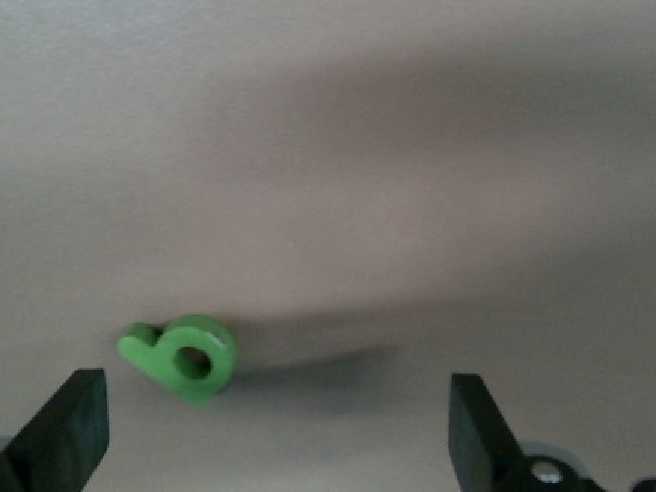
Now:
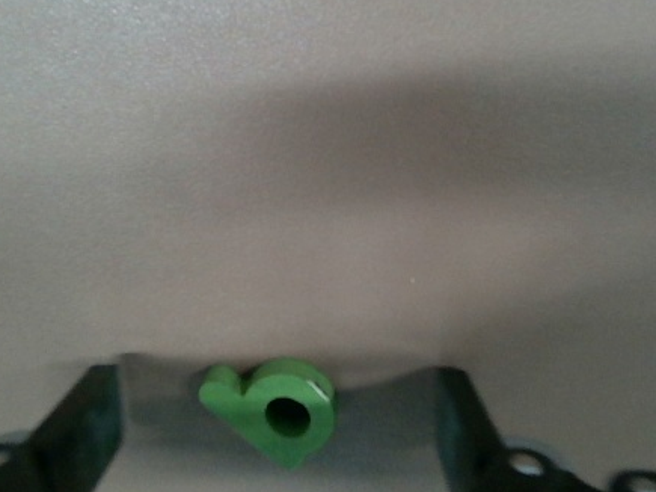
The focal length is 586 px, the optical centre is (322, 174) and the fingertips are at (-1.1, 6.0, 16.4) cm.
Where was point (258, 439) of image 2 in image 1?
[168, 381]
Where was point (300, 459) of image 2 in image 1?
[208, 397]
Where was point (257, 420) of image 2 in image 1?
[165, 366]
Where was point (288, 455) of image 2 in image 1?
[195, 394]
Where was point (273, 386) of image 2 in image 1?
[177, 337]
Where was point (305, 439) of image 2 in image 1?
[208, 381]
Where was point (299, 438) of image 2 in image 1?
[202, 380]
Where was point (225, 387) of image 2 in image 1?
[138, 339]
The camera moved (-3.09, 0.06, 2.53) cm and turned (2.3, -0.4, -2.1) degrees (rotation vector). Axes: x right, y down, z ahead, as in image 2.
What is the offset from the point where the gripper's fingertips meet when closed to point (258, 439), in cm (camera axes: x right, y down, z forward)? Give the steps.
Match in image 1: (168, 381)
Lens distortion: small
Without the rotation = (168, 381) rotated by (-2.3, 0.4, 2.1) degrees = (162, 402)
Disparity in x = 162 - 258 = -96 px
Pixels from centre = 162 - 322 = -160 px
Depth = (focal length * move right - pixels from centre * move ahead) / disparity = (586 * (-3.09) - (-160) * 2.53) / (-96) = (-1810.74 - (-404.8)) / (-96) = -1405.94 / (-96) = 14.6 cm
Right of the camera = (x - centre x) * depth / focal length = (258 - 322) * 14.6 / 586 = -1.6 cm
Down from the camera = (y - centre y) * depth / focal length = (439 - 174) * 14.6 / 586 = 6.6 cm
From the fingertips = (right, down, depth) - fingertips = (-1.6, 6.6, 14.6) - (-1.1, 6.0, 16.4) = (-0.5, 0.6, -1.8) cm
Between the fingers? yes
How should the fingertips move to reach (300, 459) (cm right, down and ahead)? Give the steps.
Match in image 1: (208, 397)
Lens distortion: small
Without the rotation = (208, 397) rotated by (-2.3, 0.4, 2.1) degrees = (202, 420)
Disparity in x = 202 - 300 = -98 px
Pixels from centre = 202 - 322 = -120 px
Depth = (focal length * move right - pixels from centre * move ahead) / disparity = (586 * (-3.09) - (-120) * 2.53) / (-98) = (-1810.74 - (-303.6)) / (-98) = -1507.14 / (-98) = 15.4 cm
Right of the camera = (x - centre x) * depth / focal length = (300 - 322) * 15.4 / 586 = -0.6 cm
Down from the camera = (y - centre y) * depth / focal length = (459 - 174) * 15.4 / 586 = 7.5 cm
From the fingertips = (right, down, depth) - fingertips = (-0.6, 7.5, 15.4) - (-1.1, 6.0, 16.4) = (0.5, 1.5, -1.0) cm
Between the fingers? maybe
